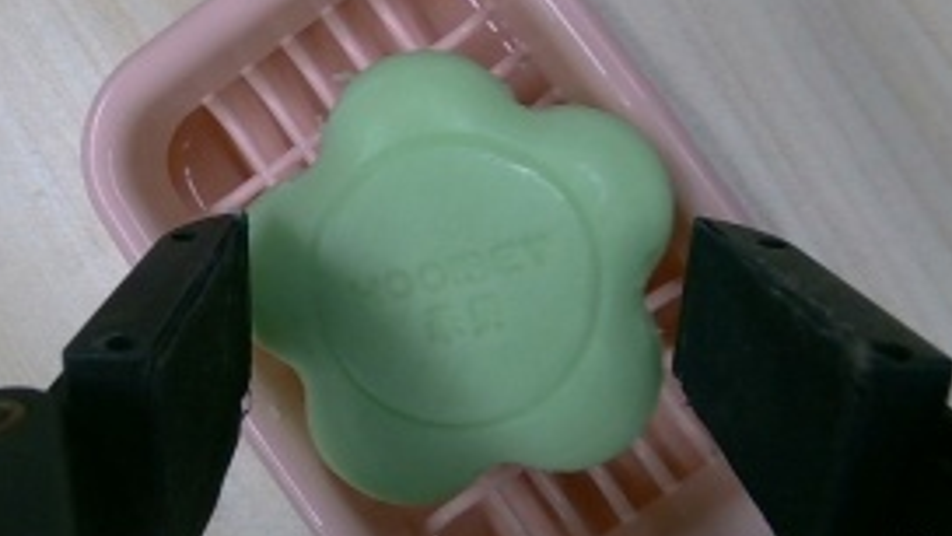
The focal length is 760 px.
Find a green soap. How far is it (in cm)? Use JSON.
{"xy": [460, 239], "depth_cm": 8.5}
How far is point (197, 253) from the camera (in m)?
0.082
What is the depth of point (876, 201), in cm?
14.7
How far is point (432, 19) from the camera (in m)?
0.132
